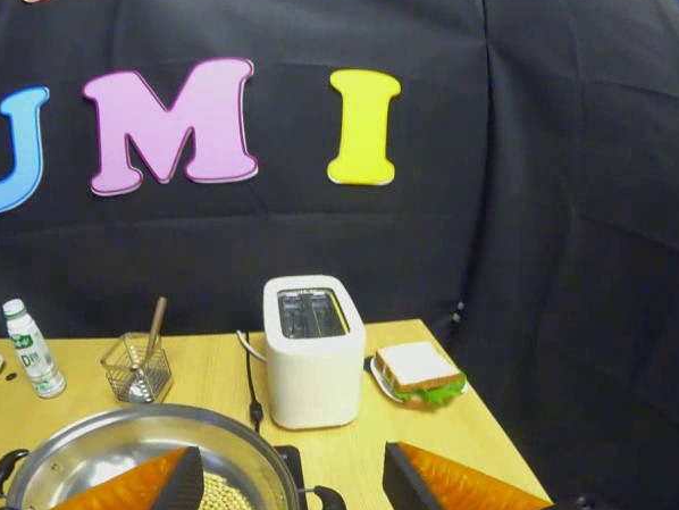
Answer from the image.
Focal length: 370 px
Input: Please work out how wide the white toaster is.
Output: Best guess: 0.121 metres.
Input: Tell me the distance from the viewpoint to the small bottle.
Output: About 0.540 metres from the camera.
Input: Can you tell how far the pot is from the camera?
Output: Somewhere near 0.364 metres.
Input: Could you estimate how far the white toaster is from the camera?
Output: Roughly 0.532 metres from the viewpoint.
